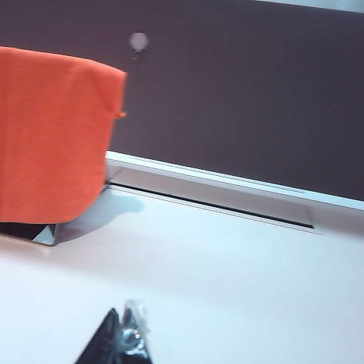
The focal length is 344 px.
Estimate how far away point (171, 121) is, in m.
0.699
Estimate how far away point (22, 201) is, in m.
0.433
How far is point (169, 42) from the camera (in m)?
0.647
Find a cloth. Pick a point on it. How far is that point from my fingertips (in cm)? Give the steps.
Where the fingertips would meet: at (122, 315), depth ~ 9.6 cm
Cloth: at (7, 133), depth ~ 43.3 cm
Ahead = object depth - fingertip depth = 43.3 - 9.6 = 33.7 cm
Right of the fingertips ~ -17.5 cm
Down from the fingertips ~ -9.7 cm
Distance = sqrt(ahead**2 + right**2 + down**2) = sqrt(33.7**2 + (-17.5)**2 + (-9.7)**2) = 39.2 cm
